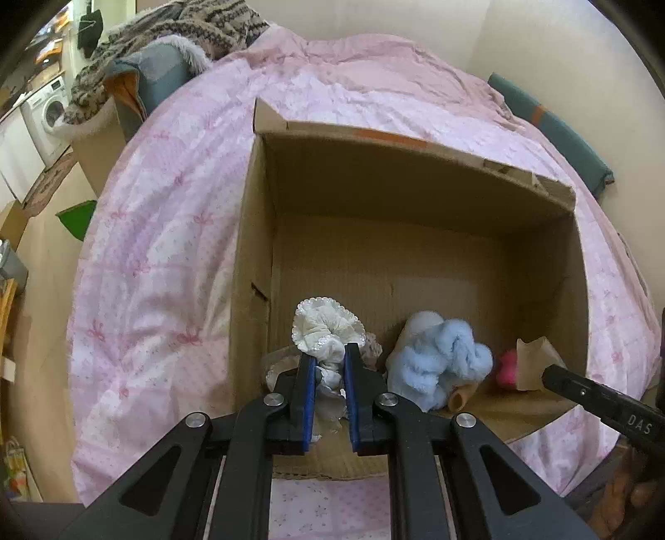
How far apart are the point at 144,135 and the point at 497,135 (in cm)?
95.6

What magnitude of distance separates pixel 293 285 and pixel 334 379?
0.399ft

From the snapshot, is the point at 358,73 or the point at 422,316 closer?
the point at 422,316

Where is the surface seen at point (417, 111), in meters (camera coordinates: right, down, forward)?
(0.241, -0.470, 0.560)

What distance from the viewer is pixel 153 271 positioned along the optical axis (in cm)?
21.1

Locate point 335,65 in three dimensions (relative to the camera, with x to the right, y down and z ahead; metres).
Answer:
(0.022, -0.898, 0.777)

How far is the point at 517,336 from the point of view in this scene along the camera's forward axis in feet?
0.754

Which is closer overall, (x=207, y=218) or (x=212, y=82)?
(x=207, y=218)

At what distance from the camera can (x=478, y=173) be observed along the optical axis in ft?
0.465

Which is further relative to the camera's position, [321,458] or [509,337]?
[509,337]

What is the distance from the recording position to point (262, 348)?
0.172 meters

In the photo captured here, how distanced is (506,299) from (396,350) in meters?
0.156

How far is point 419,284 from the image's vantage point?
8.89 inches

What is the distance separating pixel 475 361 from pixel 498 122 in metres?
1.109

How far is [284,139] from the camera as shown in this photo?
12.7 centimetres

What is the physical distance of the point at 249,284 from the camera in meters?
0.130

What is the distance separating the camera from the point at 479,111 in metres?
0.771

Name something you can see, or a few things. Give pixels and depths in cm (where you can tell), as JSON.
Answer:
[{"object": "striped blanket", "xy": [175, 38]}, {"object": "white frilly scrunchie", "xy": [326, 331], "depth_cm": 11.2}, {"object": "open box", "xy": [415, 234], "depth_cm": 23.5}, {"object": "tan tube", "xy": [461, 396], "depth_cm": 17.7}, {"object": "fluffy blue toy", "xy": [440, 357], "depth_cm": 16.4}]
